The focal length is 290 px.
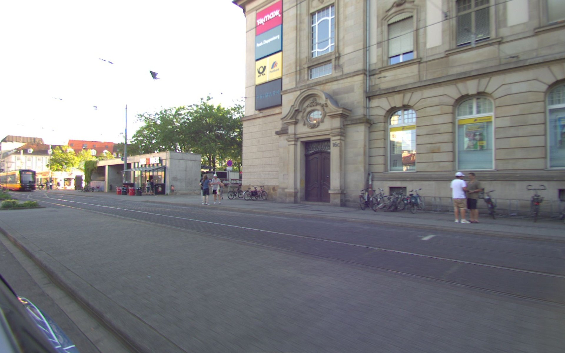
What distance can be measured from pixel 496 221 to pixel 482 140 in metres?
4.69

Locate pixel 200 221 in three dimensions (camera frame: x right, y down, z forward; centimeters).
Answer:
(-291, 165, 1097)

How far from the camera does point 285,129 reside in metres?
20.5

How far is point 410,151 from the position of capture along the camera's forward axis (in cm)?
1598

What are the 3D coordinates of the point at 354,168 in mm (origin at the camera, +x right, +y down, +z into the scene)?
(4390, -364, 16901)

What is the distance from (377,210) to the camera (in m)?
14.0

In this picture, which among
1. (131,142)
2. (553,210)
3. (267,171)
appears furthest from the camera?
(131,142)

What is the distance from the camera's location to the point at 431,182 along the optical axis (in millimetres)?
14506

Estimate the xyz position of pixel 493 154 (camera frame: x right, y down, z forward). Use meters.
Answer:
(10.03, -0.95, 13.66)

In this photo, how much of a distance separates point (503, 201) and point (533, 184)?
1.22 meters

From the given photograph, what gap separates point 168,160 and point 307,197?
61.7ft

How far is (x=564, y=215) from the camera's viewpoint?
11188mm

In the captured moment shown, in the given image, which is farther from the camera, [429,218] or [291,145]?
[291,145]

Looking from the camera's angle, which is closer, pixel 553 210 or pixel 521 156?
pixel 553 210

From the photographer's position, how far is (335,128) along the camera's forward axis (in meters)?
17.1

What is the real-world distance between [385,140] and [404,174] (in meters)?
2.15

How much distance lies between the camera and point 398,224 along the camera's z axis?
31.4 feet

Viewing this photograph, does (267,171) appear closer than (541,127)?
No

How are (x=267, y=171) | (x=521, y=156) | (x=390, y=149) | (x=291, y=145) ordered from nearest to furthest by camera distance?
1. (x=521, y=156)
2. (x=390, y=149)
3. (x=291, y=145)
4. (x=267, y=171)

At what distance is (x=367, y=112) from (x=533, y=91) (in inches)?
284

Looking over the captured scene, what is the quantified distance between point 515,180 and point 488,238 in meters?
6.66

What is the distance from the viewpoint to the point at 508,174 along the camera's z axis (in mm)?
12660

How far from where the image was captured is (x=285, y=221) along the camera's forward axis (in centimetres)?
1093
